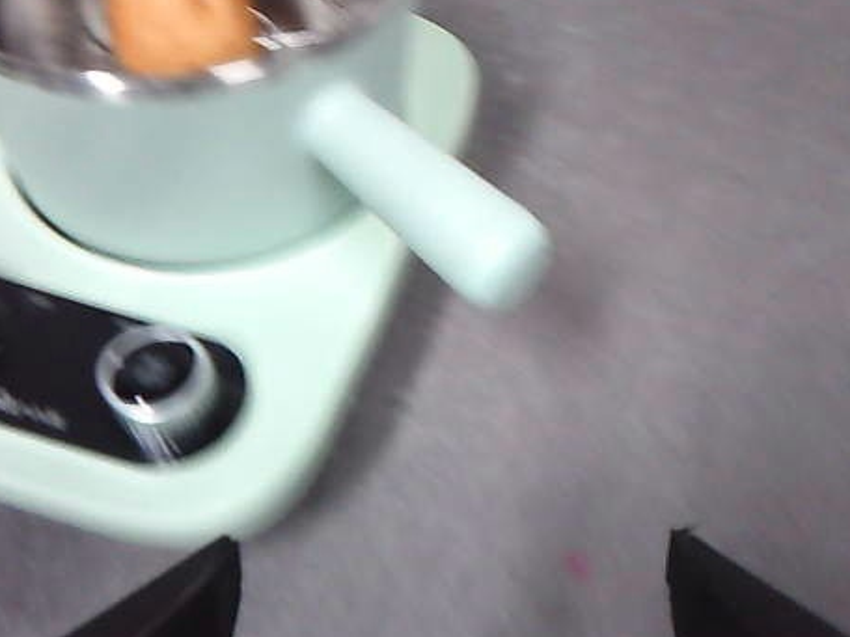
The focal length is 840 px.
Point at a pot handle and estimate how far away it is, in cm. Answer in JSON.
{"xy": [461, 224], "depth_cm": 24.1}
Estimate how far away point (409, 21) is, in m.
0.293
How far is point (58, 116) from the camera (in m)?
0.247
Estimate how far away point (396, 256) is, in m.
0.316
